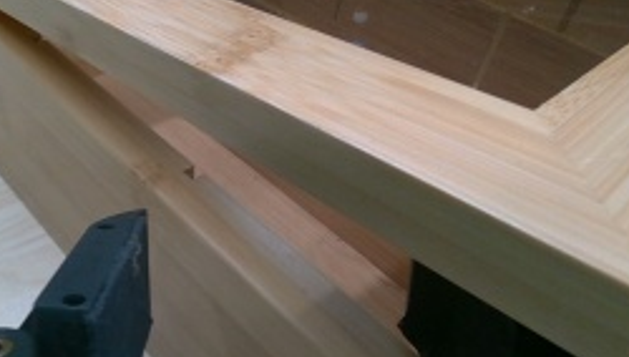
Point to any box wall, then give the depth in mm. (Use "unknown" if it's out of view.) (51, 139), 142 mm
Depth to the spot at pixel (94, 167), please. 122 mm
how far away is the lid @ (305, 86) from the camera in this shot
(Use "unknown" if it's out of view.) 75 mm
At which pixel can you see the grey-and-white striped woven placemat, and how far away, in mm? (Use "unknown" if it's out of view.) unknown
